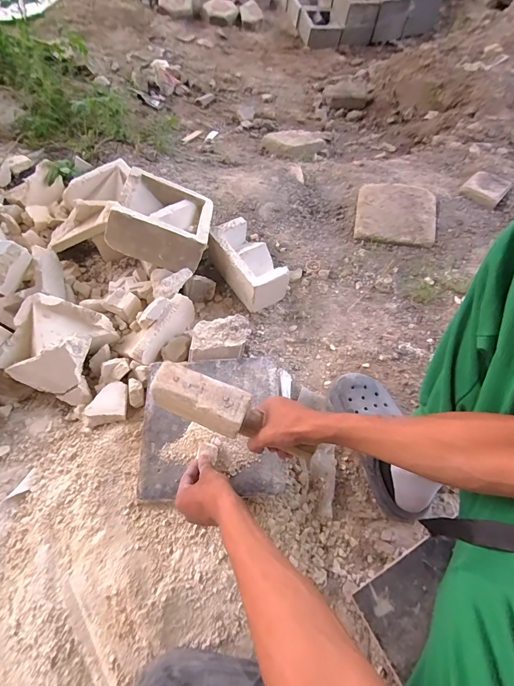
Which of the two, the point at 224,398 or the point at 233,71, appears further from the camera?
the point at 233,71

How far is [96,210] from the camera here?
0.83m

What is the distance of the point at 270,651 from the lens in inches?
10.83

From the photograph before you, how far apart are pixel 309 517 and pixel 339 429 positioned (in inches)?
9.93

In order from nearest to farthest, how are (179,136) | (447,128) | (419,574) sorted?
1. (419,574)
2. (447,128)
3. (179,136)

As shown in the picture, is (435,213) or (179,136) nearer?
(435,213)

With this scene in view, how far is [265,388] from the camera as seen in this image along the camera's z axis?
0.64 meters

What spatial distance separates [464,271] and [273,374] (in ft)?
1.86

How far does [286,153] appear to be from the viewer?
1.29 metres

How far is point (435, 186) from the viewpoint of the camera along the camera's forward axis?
102.8cm

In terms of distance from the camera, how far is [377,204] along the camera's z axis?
92.1 cm

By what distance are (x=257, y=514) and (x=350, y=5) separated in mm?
2440

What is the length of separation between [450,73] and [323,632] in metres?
1.80

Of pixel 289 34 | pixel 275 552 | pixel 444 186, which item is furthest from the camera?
pixel 289 34

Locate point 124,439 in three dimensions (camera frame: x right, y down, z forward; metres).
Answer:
(-0.237, 0.173, 0.620)

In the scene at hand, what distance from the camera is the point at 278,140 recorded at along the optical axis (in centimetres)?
132.6

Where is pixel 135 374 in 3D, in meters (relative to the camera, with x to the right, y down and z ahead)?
(-0.236, 0.062, 0.673)

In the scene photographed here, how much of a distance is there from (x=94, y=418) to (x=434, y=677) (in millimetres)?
581

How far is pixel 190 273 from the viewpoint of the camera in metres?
0.76

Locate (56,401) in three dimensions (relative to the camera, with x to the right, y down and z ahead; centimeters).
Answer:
(-40.4, 11.7, 69.4)

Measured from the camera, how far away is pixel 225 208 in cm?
96.0

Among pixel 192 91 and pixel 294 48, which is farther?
pixel 294 48

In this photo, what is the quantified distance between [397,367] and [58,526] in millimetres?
680
